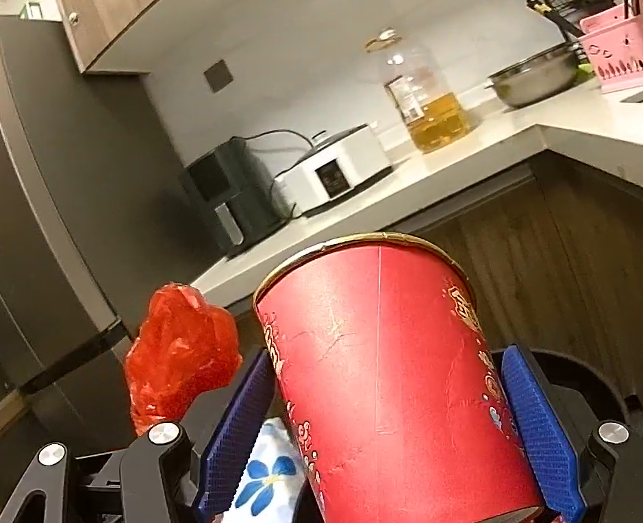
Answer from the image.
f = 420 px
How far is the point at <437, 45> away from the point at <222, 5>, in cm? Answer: about 70.3 cm
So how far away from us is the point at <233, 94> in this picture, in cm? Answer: about 129.2 cm
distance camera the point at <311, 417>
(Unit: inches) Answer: about 3.8 in
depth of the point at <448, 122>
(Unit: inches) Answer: about 37.8 in
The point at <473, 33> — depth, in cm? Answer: about 104.8 cm
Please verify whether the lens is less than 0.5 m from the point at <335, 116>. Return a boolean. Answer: false
